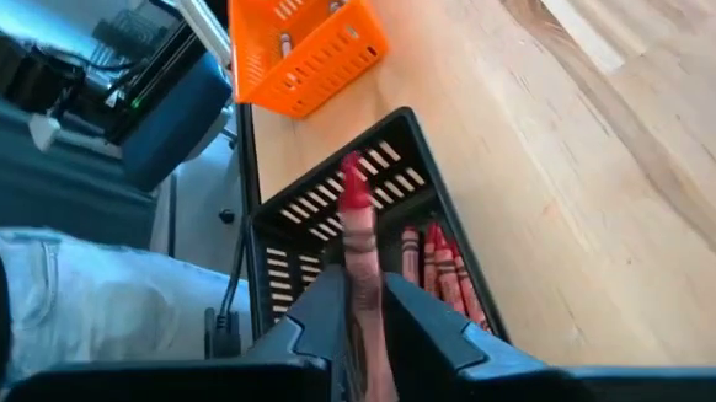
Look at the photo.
the red crayon at (x=409, y=234) observed depth (centimetres):
21
fingertip-to-red crayon at (x=409, y=234) lateral offset (centimetres; positive means right):
3
